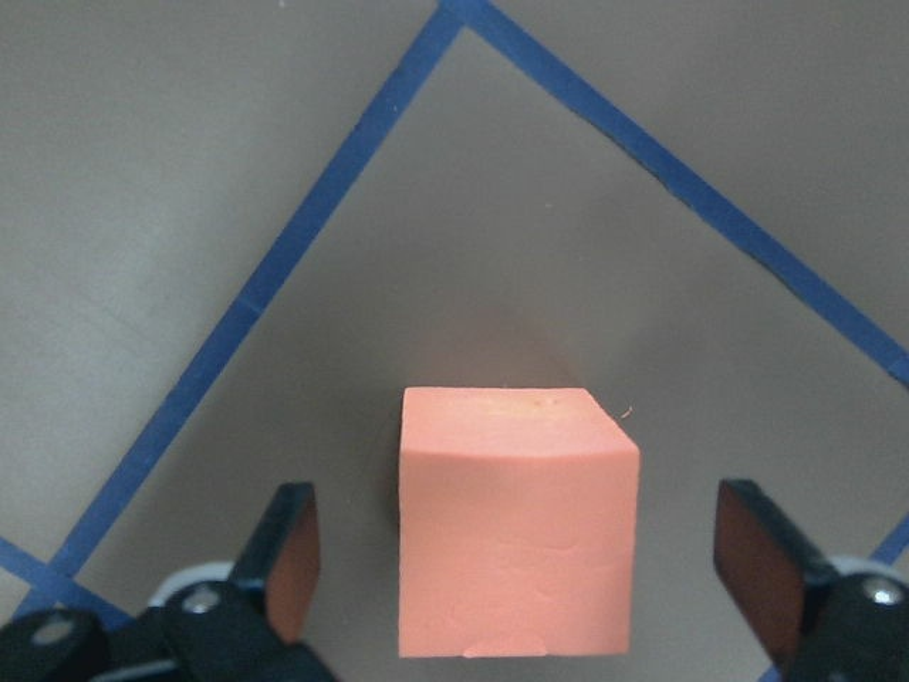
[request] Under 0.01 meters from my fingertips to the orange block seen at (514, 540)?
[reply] no
